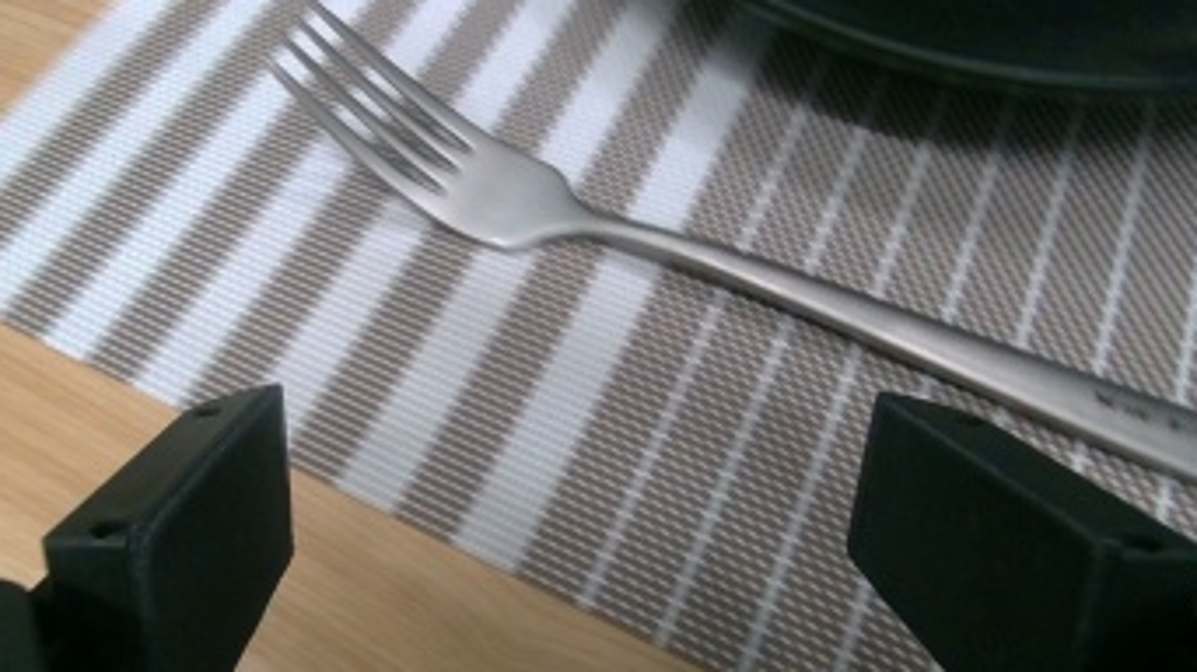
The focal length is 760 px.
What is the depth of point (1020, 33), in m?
0.145
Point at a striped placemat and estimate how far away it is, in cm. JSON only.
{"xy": [596, 414], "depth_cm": 13.3}
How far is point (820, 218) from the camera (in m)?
0.148
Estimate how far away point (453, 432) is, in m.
0.134
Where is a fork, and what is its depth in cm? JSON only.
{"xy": [666, 243], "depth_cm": 14.2}
